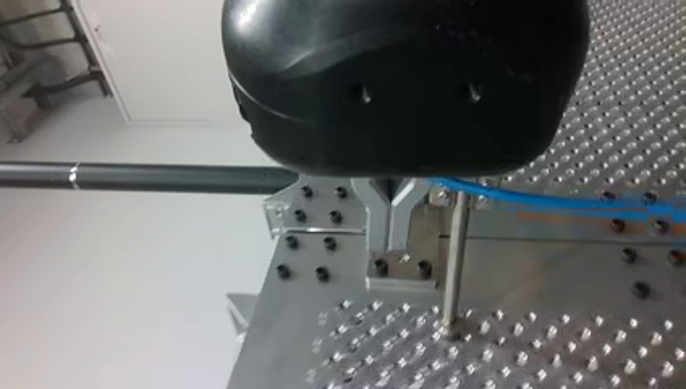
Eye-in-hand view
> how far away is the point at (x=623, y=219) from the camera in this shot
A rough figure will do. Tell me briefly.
Looking through the camera, the point at (x=623, y=219) is about 15 inches away.
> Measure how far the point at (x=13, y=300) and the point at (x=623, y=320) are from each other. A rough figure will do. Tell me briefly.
The estimated distance from the point at (x=623, y=320) to the point at (x=13, y=300) is 60 inches.
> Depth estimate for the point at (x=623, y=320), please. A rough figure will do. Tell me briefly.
The depth of the point at (x=623, y=320) is 12 inches.
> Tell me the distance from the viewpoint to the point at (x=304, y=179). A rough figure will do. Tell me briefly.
From where the picture was taken, the point at (x=304, y=179) is about 17 inches away.
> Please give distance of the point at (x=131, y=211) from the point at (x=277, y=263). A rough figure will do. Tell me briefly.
Going straight from the point at (x=131, y=211) to the point at (x=277, y=263) covers 54 inches.
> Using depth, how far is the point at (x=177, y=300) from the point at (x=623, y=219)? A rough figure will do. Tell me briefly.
The estimated distance from the point at (x=623, y=219) to the point at (x=177, y=300) is 45 inches.
